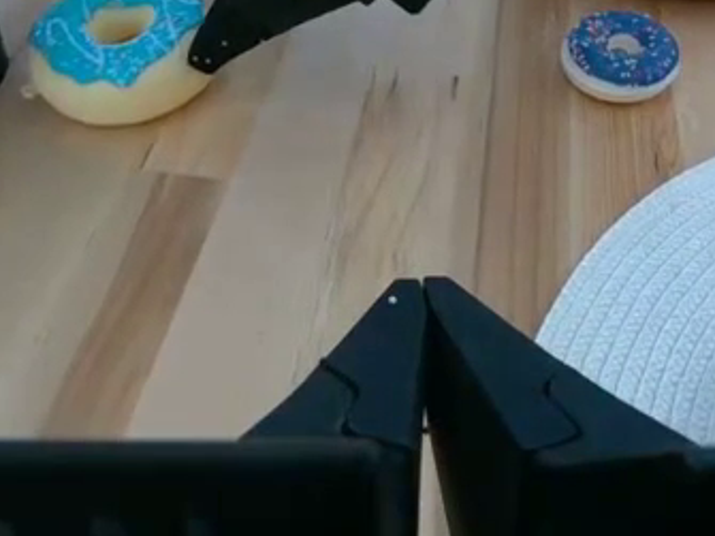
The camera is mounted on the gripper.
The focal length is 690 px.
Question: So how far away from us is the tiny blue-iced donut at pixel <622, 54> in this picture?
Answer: 290 millimeters

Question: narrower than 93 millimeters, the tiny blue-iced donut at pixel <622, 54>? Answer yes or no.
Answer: yes

